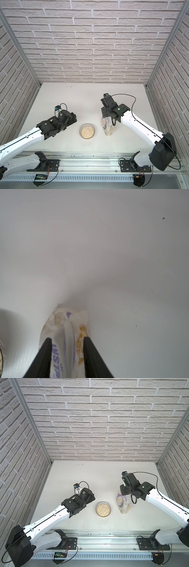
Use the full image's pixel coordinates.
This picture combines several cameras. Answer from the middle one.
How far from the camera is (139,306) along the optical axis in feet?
1.05

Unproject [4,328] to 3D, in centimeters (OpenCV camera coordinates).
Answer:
(-20.6, 9.8, 22.2)

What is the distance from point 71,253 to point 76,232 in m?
0.06

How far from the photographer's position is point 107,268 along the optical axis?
31.5 centimetres

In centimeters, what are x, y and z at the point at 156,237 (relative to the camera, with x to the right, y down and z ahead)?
(17.4, -12.5, 37.4)

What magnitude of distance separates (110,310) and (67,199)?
0.32 metres

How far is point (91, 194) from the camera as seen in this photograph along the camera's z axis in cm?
34.8

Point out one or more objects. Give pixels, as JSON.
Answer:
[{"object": "film", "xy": [66, 320]}]

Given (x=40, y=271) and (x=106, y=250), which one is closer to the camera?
(x=40, y=271)

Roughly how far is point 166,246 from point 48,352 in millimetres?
405

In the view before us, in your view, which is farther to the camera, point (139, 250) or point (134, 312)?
point (139, 250)

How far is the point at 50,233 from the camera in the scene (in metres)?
0.29

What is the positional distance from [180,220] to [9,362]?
59.0cm

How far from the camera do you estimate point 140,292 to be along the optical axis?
0.33m

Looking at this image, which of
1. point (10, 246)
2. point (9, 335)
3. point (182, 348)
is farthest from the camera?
point (182, 348)

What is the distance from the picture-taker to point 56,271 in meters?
0.28

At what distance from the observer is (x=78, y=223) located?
0.32 meters

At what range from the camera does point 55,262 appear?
0.28 meters
